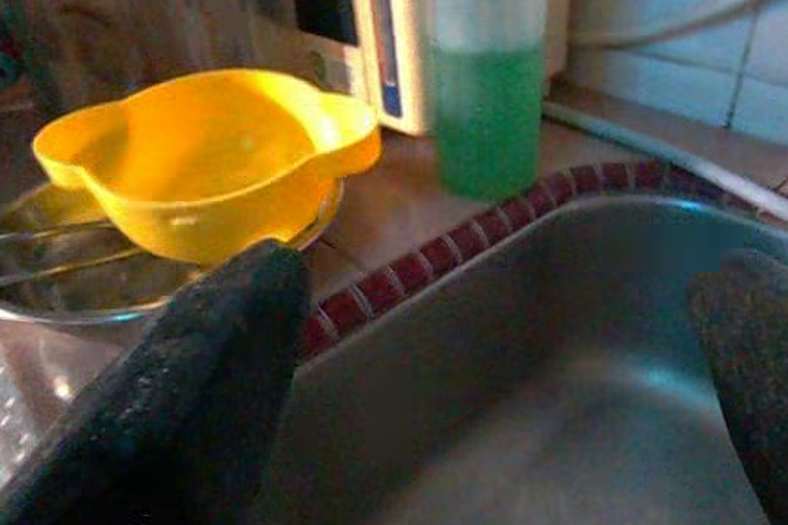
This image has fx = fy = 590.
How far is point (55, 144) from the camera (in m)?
0.249
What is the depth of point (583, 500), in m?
0.344
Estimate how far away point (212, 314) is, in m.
0.071
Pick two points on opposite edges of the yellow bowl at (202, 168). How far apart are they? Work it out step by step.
Physical size ~ 12.0 cm
Edges: (98, 201), (375, 114)
Size in the image = sqrt((375 - 98)**2 + (201 - 114)**2) = 290 px
